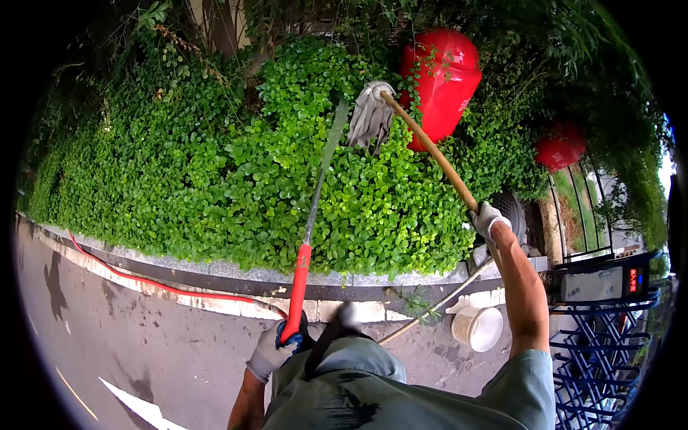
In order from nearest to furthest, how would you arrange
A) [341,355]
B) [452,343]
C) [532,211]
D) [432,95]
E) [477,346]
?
1. [341,355]
2. [432,95]
3. [477,346]
4. [452,343]
5. [532,211]

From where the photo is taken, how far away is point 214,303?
3.780 feet

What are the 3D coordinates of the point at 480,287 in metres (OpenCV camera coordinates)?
(0.986, 0.480, 1.390)

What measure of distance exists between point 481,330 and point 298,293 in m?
1.514

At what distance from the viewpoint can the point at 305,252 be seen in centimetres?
49.1

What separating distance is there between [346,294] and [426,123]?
3.658 ft

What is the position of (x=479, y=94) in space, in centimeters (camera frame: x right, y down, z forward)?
(101.7, -100.2, 126.8)

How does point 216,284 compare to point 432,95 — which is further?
point 216,284

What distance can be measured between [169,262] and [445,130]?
1953 millimetres

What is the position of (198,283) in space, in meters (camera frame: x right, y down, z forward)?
(-0.986, 0.390, 1.160)

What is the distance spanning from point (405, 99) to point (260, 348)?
49.75 inches

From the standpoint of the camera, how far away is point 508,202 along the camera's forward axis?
4.998ft

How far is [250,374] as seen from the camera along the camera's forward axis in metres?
0.337

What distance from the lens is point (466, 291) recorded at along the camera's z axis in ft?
4.546

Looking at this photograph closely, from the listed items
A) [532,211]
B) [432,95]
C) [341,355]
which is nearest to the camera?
[341,355]

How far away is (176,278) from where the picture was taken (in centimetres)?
113.7

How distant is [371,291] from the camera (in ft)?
4.286

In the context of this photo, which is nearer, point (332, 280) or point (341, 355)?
point (341, 355)

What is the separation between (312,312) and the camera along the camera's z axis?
122.8cm

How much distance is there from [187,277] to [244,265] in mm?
652

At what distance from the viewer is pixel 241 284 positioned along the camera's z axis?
3.927 feet

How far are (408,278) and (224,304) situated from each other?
1168 mm

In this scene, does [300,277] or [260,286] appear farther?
[260,286]
